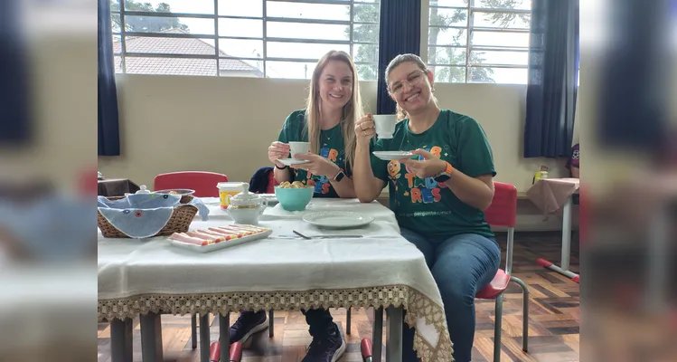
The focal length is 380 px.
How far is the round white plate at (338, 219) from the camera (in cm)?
109.0
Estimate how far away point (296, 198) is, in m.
1.300
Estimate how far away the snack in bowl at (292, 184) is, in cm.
133.9
